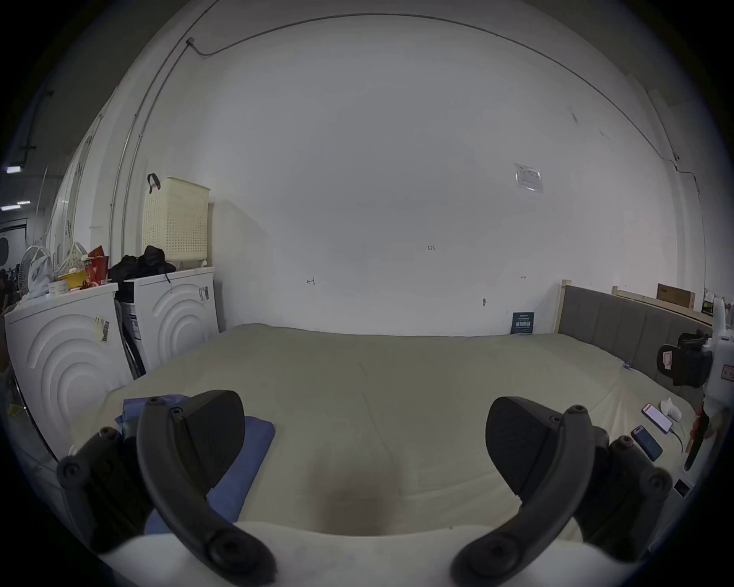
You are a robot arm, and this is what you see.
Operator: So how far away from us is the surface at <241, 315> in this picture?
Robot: approx. 1218 millimetres
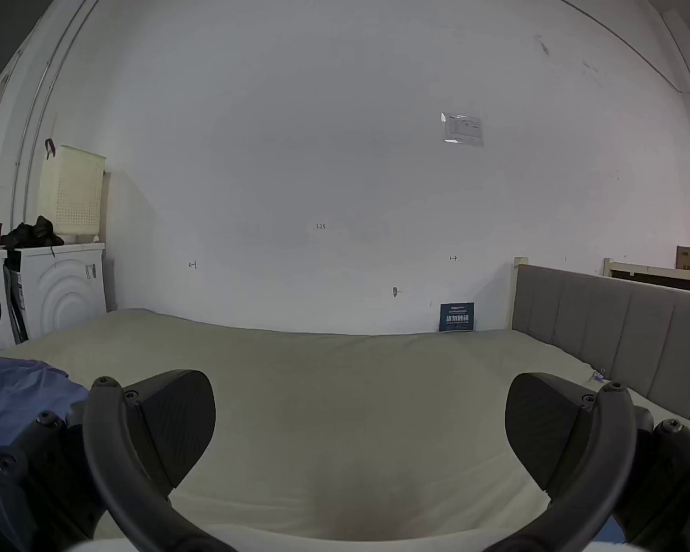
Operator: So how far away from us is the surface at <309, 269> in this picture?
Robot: approx. 1149 millimetres
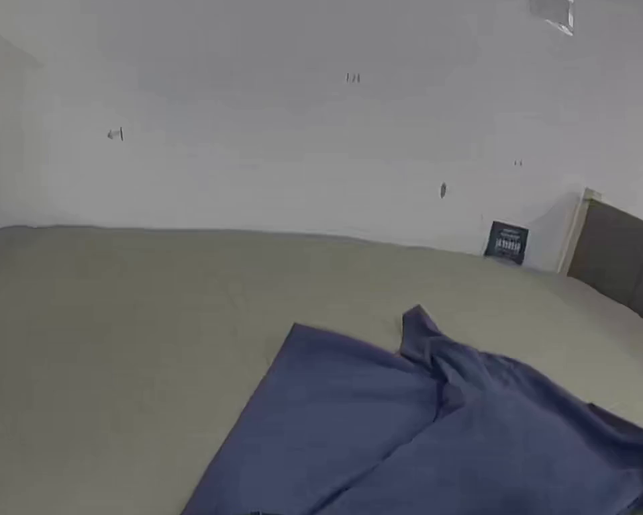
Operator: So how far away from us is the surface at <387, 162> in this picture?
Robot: approx. 1137 millimetres
